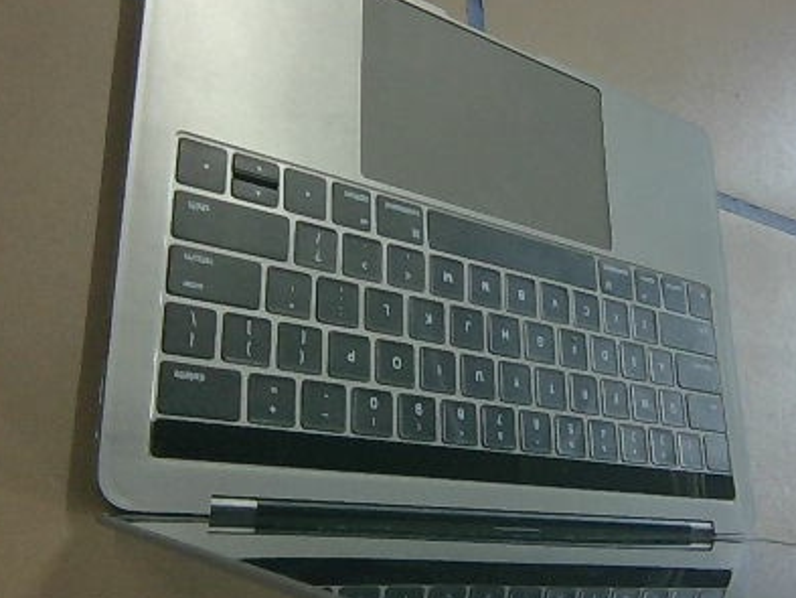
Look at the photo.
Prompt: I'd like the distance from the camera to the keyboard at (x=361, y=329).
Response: About 33.5 centimetres.

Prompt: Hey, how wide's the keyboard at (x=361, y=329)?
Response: About 10.5 centimetres.

